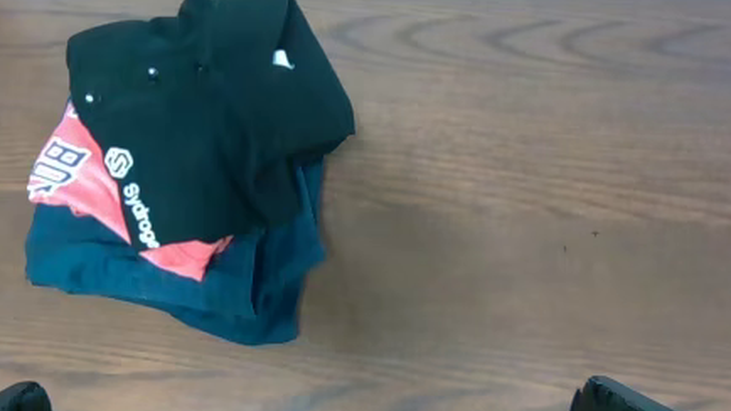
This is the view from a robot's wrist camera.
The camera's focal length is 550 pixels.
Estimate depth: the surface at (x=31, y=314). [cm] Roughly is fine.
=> approx. 51 cm
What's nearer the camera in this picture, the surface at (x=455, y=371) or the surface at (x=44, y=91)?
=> the surface at (x=455, y=371)
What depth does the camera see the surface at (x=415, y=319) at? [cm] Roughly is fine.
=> approx. 53 cm
